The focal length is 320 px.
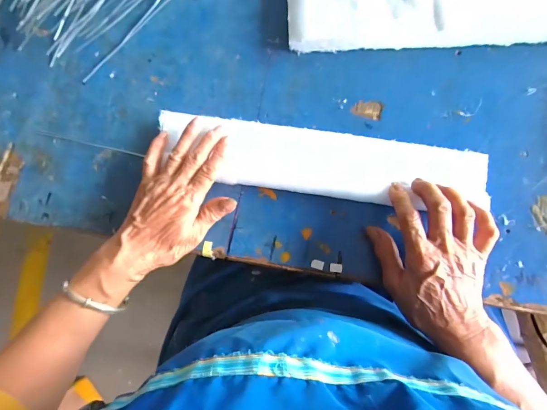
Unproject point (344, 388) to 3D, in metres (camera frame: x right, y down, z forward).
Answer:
(0.041, 0.105, 0.182)

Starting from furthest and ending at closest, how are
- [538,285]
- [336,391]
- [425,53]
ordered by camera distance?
[425,53] > [538,285] > [336,391]

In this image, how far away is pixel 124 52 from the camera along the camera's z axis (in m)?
0.362

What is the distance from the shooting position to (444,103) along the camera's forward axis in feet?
1.075

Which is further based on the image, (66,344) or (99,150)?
(99,150)

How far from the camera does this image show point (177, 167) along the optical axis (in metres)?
0.314

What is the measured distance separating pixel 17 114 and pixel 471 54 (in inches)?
19.85

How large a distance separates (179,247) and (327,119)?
0.200 m

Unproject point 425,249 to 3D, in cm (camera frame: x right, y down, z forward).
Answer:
(12.9, 3.7, 26.8)

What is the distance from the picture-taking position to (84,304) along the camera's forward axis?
0.902 feet

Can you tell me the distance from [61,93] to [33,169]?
92 millimetres

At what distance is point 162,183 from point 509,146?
34.7cm

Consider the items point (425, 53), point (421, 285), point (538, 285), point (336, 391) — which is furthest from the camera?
point (425, 53)

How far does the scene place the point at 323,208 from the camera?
1.071ft

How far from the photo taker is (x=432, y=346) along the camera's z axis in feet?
0.895

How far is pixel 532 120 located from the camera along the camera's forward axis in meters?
0.318

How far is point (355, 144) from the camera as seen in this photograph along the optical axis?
0.326 metres

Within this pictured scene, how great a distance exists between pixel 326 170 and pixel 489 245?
158mm

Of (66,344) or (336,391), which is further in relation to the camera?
(66,344)

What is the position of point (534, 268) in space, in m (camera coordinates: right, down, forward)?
(0.248, 0.060, 0.301)

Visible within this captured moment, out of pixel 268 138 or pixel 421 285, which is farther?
pixel 268 138

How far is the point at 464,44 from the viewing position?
12.83 inches

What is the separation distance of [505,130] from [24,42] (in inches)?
21.28
